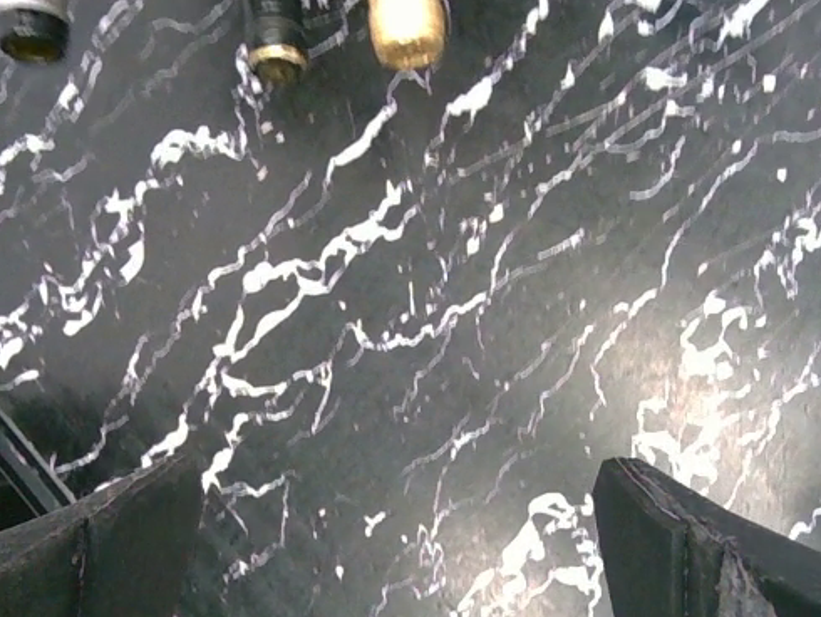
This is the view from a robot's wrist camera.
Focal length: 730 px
**How distant is the gold foil cap located at column 397, row 22 from the gripper fingertips?**
20.3 centimeters

